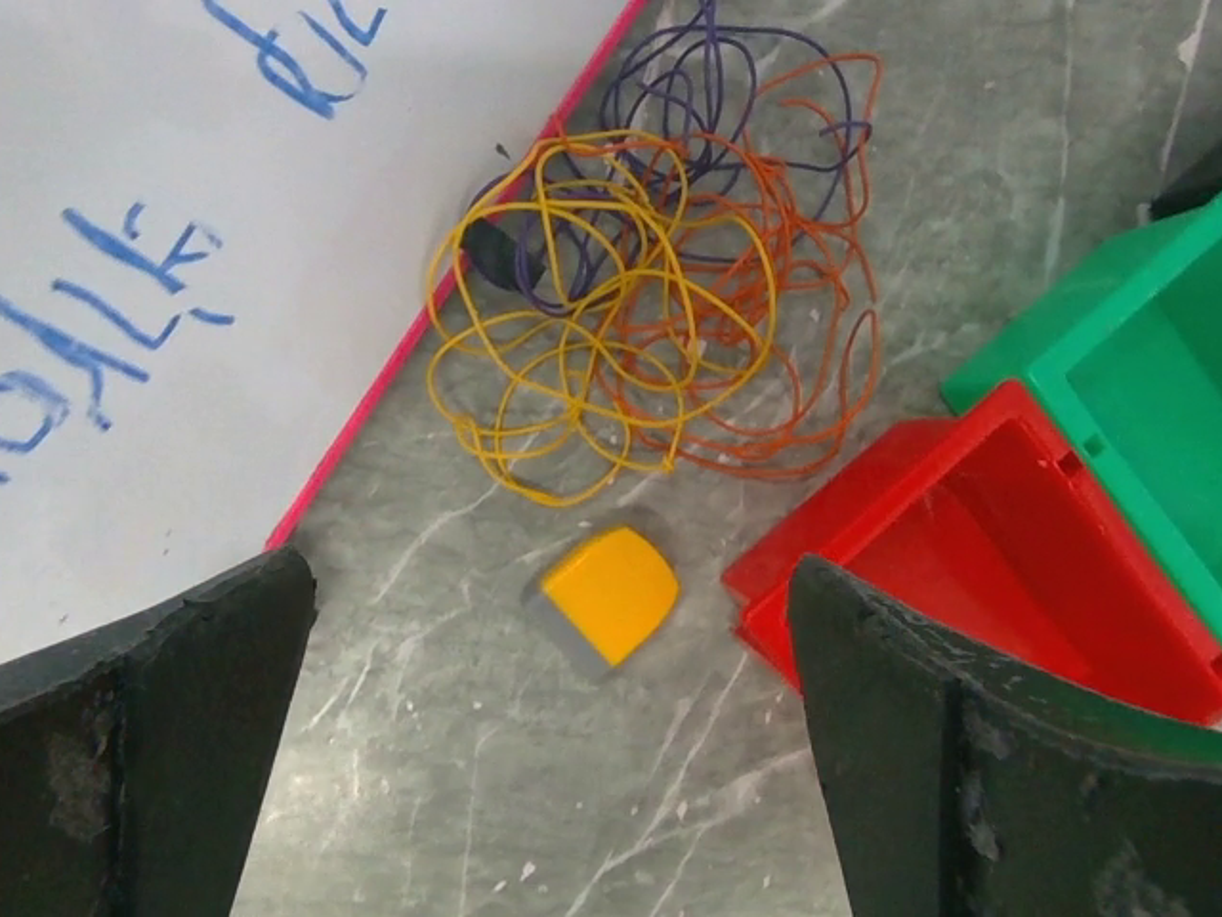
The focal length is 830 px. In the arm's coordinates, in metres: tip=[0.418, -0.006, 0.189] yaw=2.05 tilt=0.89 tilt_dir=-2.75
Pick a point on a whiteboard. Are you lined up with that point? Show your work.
Whiteboard: pixel (119, 199)
Spot straight below the gripper: (516, 508)
Offset right in the picture ≈ -0.102 m
Offset up in the picture ≈ 0.083 m
Picture right, in the arm's axes = (cos(yaw), sin(yaw)) = (cos(2.05), sin(2.05)) = (-0.461, 0.887)
Picture up, in the arm's axes = (-sin(yaw), cos(yaw)) = (-0.887, -0.461)
Move = offset right · picture right + offset up · picture up = -0.102 · (-0.461, 0.887) + 0.083 · (-0.887, -0.461) = (-0.027, -0.129) m
Target = tip + move = (0.418, -0.006) + (-0.027, -0.129) = (0.391, -0.135) m
Distance to move = √((-0.027)² + (-0.129)²) = 0.132 m
Lined up (within 0.02 m)? 0.132 ≥ 0.02, so no
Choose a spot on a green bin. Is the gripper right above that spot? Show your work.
Green bin: pixel (1198, 352)
Spot straight below the gripper: (516, 508)
Offset right in the picture ≈ 0.288 m
Offset up in the picture ≈ 0.068 m
Picture right, in the arm's axes = (cos(yaw), sin(yaw)) = (cos(2.05), sin(2.05)) = (-0.461, 0.887)
Picture up, in the arm's axes = (-sin(yaw), cos(yaw)) = (-0.887, -0.461)
Move = offset right · picture right + offset up · picture up = 0.288 · (-0.461, 0.887) + 0.068 · (-0.887, -0.461) = (-0.193, 0.224) m
Target = tip + move = (0.418, -0.006) + (-0.193, 0.224) = (0.225, 0.218) m
Distance to move = √((-0.193)² + 0.224²) = 0.296 m
Lined up (within 0.02 m)? 0.296 ≥ 0.02, so no
